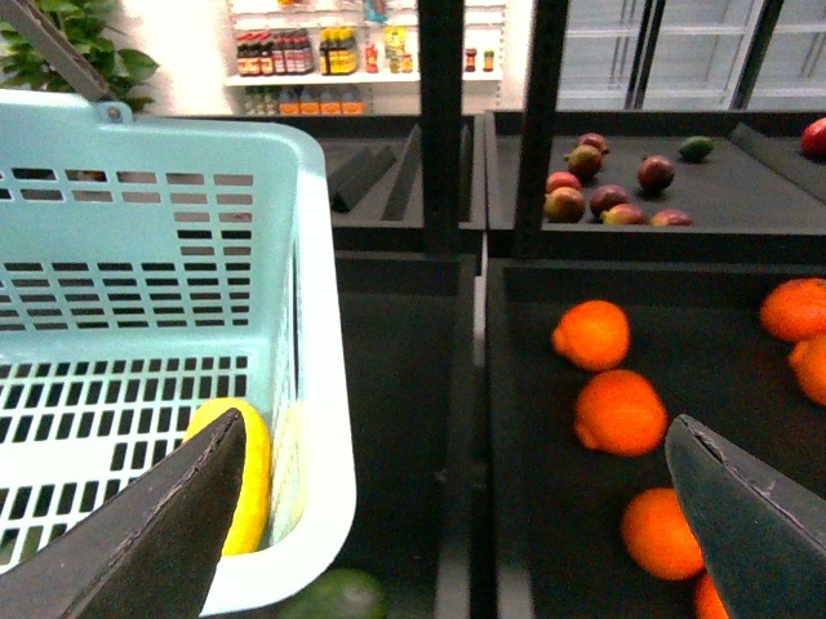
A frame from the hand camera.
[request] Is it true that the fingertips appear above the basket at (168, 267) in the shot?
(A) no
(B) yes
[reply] (A)
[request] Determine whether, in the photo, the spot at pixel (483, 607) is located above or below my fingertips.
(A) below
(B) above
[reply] (A)
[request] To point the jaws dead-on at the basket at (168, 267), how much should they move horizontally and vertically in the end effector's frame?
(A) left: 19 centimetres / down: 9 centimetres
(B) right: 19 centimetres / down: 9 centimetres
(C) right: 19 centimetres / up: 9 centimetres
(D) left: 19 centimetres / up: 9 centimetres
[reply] (A)
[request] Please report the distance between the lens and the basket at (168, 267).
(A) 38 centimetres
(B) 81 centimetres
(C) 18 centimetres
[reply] (A)
